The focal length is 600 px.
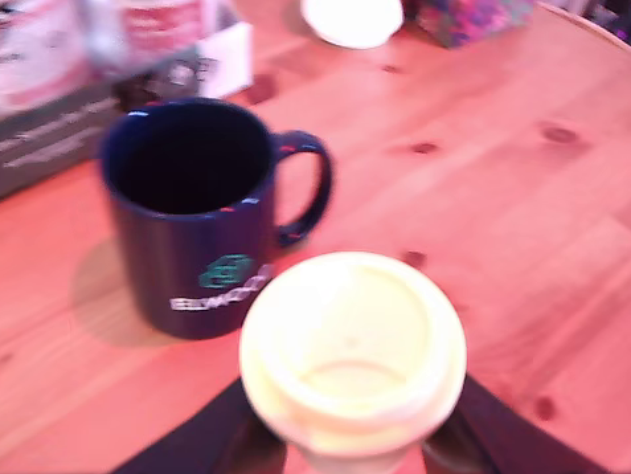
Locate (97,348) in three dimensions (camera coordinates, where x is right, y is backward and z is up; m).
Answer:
(-0.112, -0.311, -0.057)

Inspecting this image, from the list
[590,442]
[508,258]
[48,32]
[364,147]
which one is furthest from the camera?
[364,147]

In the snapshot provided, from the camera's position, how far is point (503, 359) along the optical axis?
0.32 meters

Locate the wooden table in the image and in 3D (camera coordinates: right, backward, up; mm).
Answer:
(588, 209), at (183, -404, 18)

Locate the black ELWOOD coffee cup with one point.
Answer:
(195,212)

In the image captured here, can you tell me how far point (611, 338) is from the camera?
33.7 cm

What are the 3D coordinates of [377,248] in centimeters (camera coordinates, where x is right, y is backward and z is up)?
(3.8, -36.8, -0.7)

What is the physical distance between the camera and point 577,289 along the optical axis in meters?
0.36

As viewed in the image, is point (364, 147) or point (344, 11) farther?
point (344, 11)

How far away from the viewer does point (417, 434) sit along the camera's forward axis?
0.09 m

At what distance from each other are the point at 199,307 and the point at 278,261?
74 mm

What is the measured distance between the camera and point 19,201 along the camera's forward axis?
1.218 ft

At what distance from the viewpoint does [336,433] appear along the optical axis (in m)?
0.09

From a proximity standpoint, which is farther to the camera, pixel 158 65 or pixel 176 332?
pixel 158 65

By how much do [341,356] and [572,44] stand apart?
1.776ft

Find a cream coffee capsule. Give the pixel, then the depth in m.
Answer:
(353,342), 0.095 m

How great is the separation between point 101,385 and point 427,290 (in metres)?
0.24

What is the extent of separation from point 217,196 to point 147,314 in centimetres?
7.6

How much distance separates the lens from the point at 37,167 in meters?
0.37

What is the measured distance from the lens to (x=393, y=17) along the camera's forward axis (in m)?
0.51
